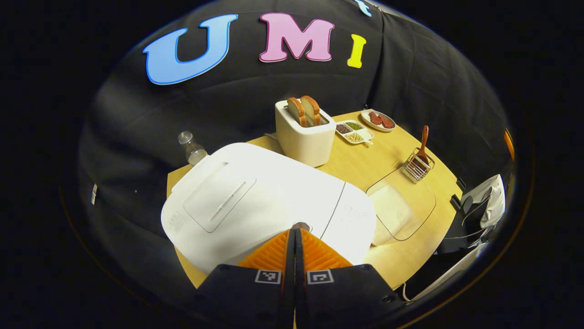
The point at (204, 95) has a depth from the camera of 361 millimeters.
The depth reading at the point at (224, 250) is 122 millimeters.
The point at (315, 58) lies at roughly 458 millimeters from the camera.
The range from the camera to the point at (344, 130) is 581 millimeters.
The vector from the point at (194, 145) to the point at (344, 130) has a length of 558 millimeters.
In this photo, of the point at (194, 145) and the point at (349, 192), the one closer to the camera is the point at (349, 192).
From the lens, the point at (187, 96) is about 325 millimeters away.
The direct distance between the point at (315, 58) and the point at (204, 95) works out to 483 millimeters.
